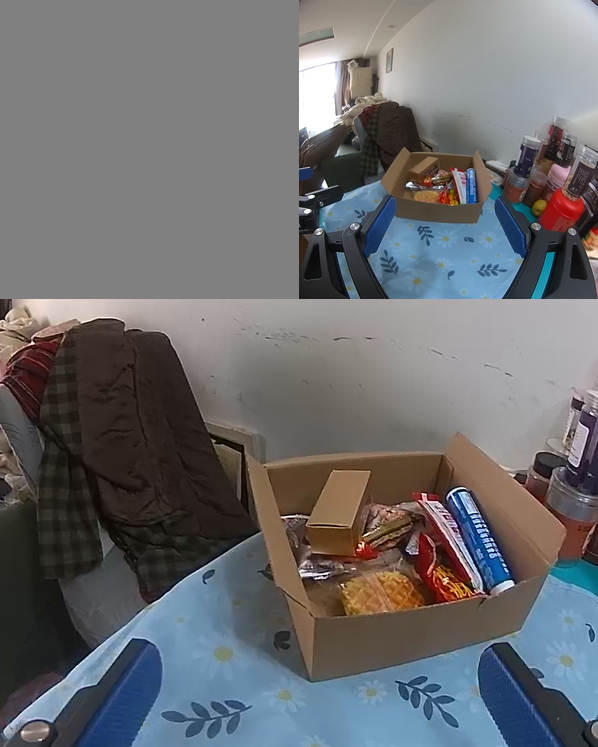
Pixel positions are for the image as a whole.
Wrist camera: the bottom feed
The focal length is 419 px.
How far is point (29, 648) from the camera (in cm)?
87.5
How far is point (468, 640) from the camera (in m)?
0.374
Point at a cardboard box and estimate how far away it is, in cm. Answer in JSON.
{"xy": [406, 630], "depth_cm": 32.8}
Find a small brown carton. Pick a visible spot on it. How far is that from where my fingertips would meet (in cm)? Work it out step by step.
Where the fingertips would meet: pixel (315, 634), depth: about 13.1 cm
Small brown carton: pixel (337, 511), depth: about 40.1 cm
Forward = object depth - fingertip depth = 40.1 - 13.1 = 27.0 cm
Right of the fingertips: about 2.1 cm
Down from the fingertips: about -4.8 cm
Straight-line distance = sqrt(forward^2 + right^2 + down^2) = sqrt(27.0^2 + 2.1^2 + (-4.8)^2) = 27.5 cm
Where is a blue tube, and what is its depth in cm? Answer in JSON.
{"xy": [479, 538], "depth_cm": 43.3}
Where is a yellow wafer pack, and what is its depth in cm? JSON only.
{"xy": [383, 594], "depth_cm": 38.9}
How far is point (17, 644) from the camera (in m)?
0.849
